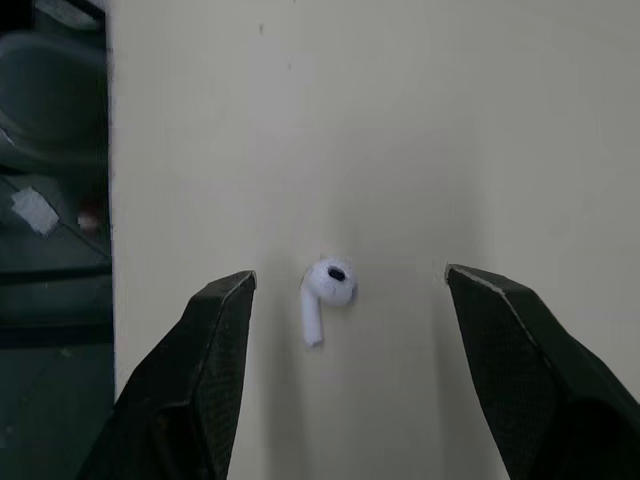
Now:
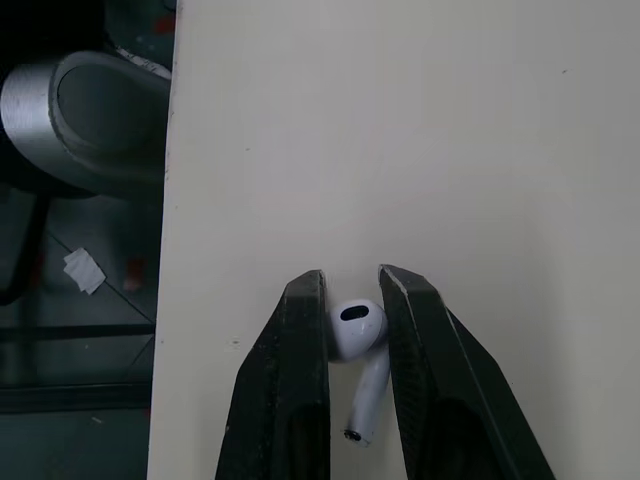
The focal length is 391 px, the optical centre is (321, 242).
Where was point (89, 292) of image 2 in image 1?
[43, 232]
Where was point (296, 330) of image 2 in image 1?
on the gripper
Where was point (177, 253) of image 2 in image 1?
[133, 263]
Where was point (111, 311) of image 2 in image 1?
[69, 251]
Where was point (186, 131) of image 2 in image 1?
[134, 153]
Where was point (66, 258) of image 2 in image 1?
[13, 197]
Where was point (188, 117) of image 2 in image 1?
[134, 140]
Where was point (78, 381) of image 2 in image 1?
[42, 319]
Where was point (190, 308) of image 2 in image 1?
[148, 308]
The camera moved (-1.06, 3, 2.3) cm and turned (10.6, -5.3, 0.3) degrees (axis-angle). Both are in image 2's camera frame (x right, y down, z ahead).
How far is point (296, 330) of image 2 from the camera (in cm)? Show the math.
Match in image 1: it moves with the camera, so can't triangulate
Estimated depth ≈ 7.1 cm
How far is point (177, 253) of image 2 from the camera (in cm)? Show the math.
Match in image 1: (133, 263)
Lens distortion: small
Without the rotation = (133, 263) rotated by (-10.6, 5.3, -0.3) degrees = (172, 336)
Shift in y = 336 − 253 = 83 px
Pixels from centre = 336 − 242 = 94 px
Depth = (focal length × move down − pixels from centre × move ahead) / shift = (391 × 3 − 94 × 2.3) / 83 = (1173 − 216.2) / 83 = 956.8 / 83 = 11.5 cm
